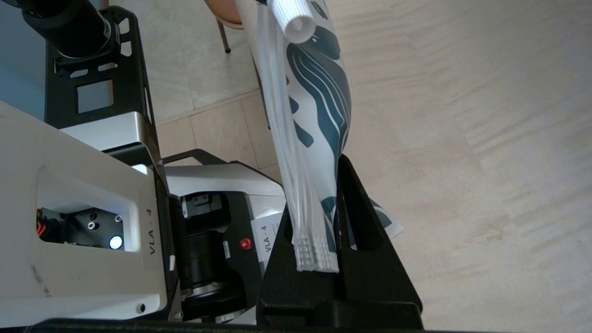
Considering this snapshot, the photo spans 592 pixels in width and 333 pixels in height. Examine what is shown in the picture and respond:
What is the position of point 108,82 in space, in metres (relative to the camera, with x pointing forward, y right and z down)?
(0.477, -0.305, -0.134)

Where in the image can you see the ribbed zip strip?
(314,252)

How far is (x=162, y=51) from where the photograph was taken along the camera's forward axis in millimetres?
1294

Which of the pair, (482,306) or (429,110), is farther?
(429,110)

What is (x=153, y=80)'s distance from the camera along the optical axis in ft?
4.111

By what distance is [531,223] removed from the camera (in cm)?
20.2

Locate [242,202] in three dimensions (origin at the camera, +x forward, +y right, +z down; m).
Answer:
(0.765, -0.142, 0.096)

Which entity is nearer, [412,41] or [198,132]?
[412,41]

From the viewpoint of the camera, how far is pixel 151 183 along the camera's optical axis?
41.8cm

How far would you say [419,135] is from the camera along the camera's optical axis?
9.04 inches

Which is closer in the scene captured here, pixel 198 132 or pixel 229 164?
pixel 229 164

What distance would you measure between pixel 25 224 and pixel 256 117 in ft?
3.113

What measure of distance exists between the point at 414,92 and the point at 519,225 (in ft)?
0.402

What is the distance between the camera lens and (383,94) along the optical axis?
24.4 centimetres

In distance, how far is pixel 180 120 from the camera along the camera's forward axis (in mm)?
1166

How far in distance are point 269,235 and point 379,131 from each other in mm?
545

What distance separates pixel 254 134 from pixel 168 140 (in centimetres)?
34.1

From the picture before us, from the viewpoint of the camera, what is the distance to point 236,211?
0.763 meters
